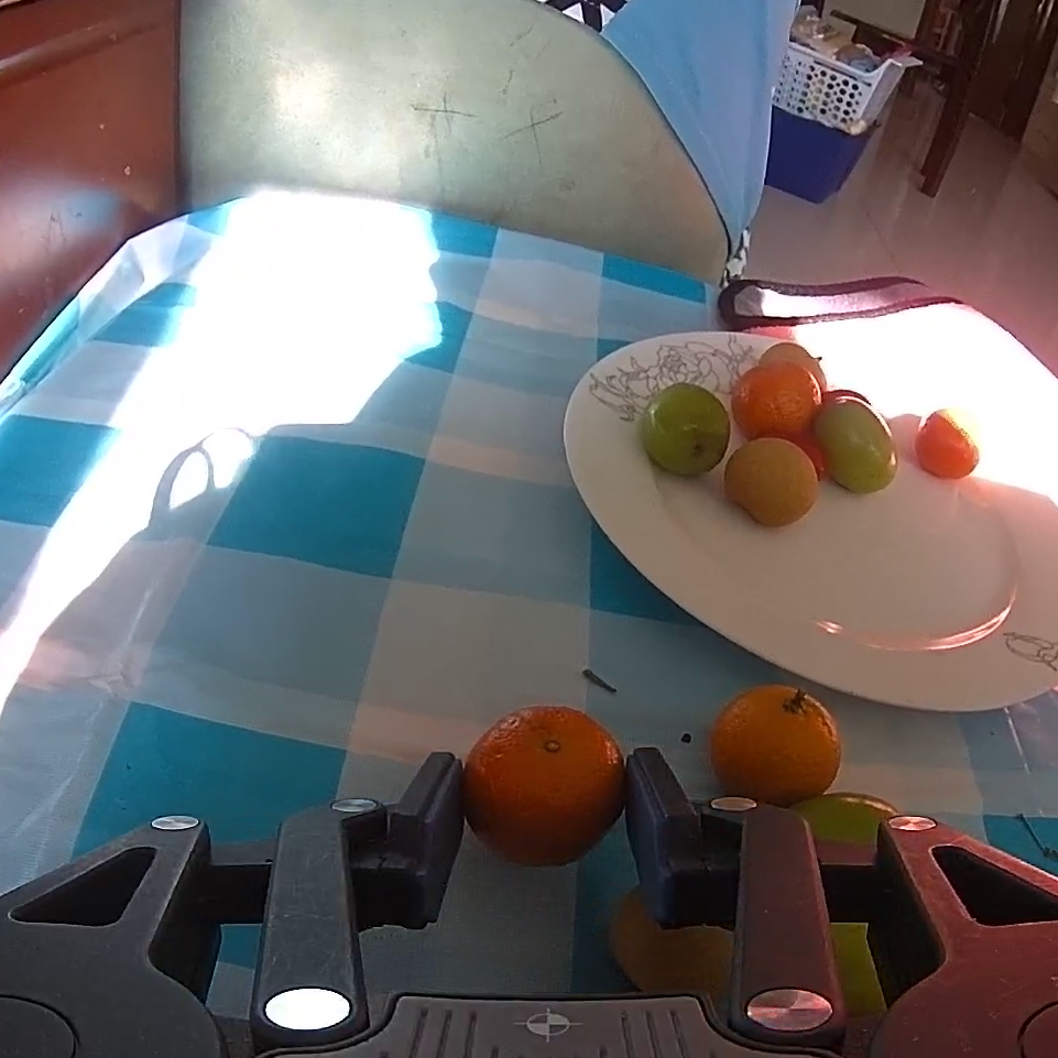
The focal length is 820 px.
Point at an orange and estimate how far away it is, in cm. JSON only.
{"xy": [546, 773], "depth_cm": 13.3}
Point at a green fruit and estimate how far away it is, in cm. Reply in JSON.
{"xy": [687, 429], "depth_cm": 26.1}
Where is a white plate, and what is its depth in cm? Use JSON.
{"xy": [931, 593], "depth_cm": 25.3}
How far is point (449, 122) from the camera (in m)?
0.374
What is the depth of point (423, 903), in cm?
9.9
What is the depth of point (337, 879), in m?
0.082
